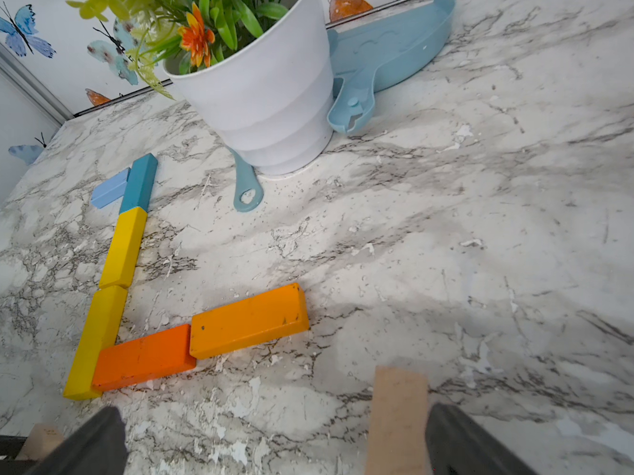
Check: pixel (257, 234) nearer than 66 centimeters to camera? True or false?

True

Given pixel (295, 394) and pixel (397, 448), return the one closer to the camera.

pixel (397, 448)

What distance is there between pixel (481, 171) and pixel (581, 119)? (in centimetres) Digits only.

6.5

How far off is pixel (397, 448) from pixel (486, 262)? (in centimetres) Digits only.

11.0

